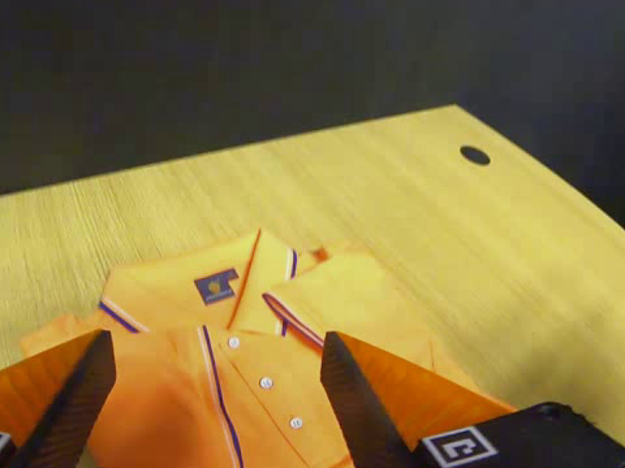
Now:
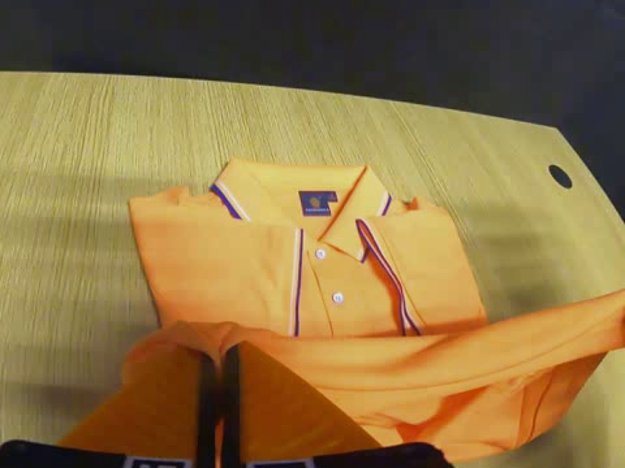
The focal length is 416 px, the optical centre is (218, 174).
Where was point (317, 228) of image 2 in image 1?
[222, 316]
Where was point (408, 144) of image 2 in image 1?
[301, 183]
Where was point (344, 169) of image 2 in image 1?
[236, 240]
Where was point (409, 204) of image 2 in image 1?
[318, 254]
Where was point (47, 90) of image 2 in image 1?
out of view
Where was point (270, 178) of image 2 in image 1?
[157, 278]
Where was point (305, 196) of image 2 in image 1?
[202, 284]
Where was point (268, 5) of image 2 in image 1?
[99, 83]
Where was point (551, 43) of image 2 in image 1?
[422, 28]
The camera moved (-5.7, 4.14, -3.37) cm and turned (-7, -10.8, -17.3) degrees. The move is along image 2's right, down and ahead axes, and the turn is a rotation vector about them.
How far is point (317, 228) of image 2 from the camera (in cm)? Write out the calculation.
In image 1: (222, 316)
Lens distortion: too large to triangulate
Depth: about 37.0 cm
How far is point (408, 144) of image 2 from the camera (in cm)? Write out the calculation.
In image 1: (301, 183)
Lens distortion: too large to triangulate
Depth: about 49.3 cm
